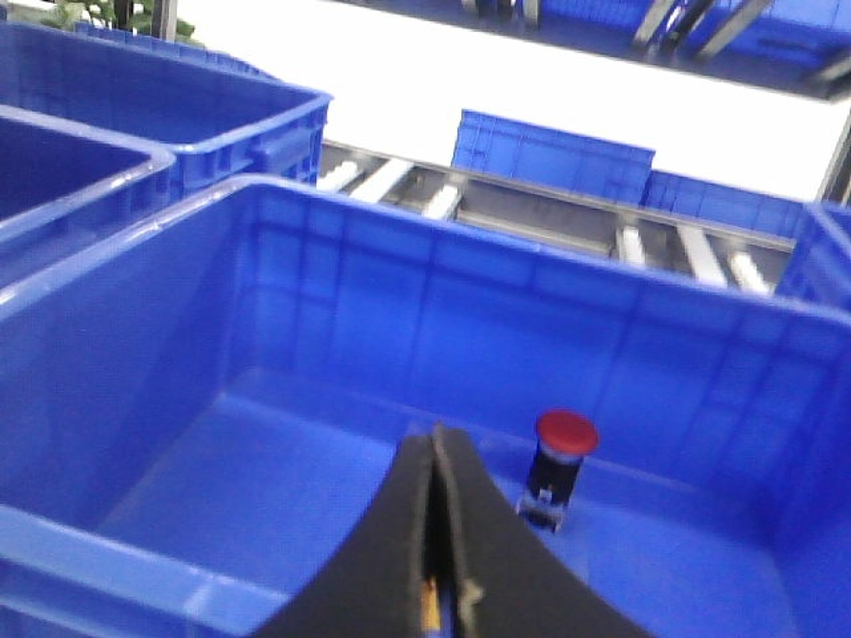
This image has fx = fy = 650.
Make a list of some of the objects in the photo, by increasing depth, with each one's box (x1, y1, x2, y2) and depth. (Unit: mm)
1. blue plastic bin: [0, 177, 851, 638], 457 mm
2. blue plastic bin: [0, 105, 174, 286], 488 mm
3. blue plastic bin: [0, 23, 330, 195], 787 mm
4. blue plastic bin: [452, 110, 654, 203], 1442 mm
5. blue plastic bin: [642, 171, 806, 238], 1723 mm

